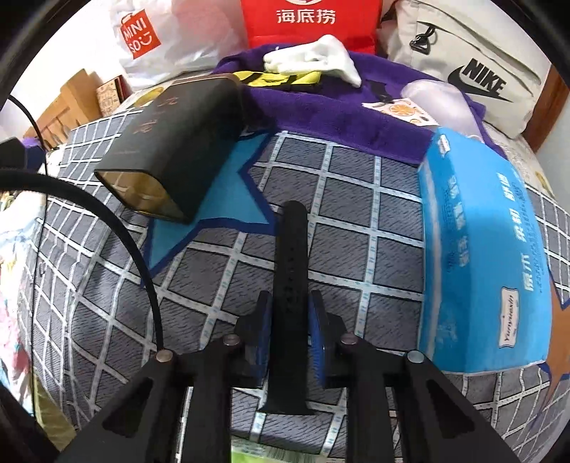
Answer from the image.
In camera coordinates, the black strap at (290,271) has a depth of 13 cm.
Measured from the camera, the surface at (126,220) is 16 cm away.
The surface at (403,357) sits 7 cm from the camera.
